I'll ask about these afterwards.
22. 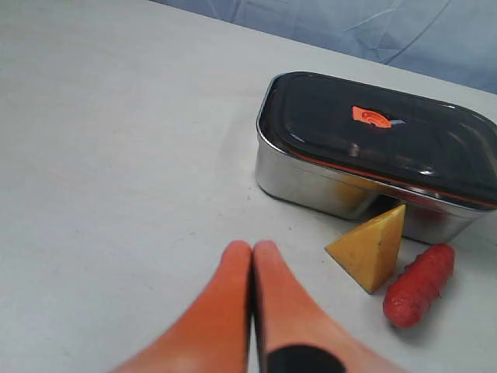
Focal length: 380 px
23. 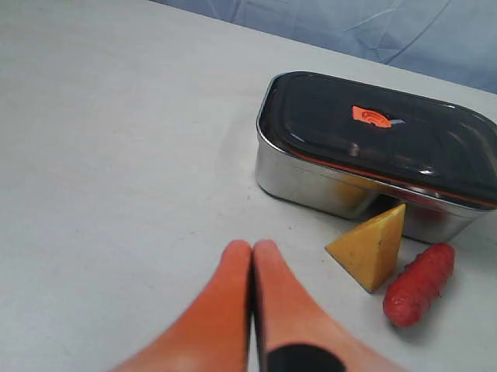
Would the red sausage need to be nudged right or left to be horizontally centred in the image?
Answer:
Left
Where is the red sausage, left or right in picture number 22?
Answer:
Right
